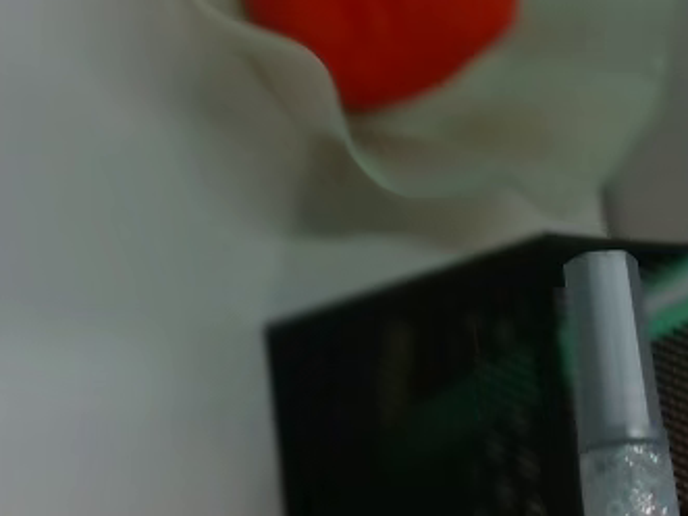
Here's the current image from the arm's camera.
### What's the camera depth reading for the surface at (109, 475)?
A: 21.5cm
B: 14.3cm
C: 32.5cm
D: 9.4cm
C: 32.5cm

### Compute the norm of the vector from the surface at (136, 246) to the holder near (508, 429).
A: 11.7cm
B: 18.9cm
A: 11.7cm

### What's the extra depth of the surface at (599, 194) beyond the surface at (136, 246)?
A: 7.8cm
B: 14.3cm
B: 14.3cm

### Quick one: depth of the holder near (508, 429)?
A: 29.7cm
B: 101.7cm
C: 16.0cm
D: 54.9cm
A: 29.7cm

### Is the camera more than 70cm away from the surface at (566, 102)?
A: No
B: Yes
A: No

